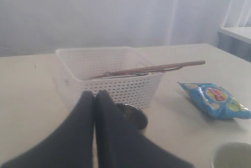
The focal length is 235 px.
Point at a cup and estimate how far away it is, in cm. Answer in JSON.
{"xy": [136, 115], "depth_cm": 38.2}
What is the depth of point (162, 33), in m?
1.156
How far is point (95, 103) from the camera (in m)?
0.102
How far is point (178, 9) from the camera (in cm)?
112.9
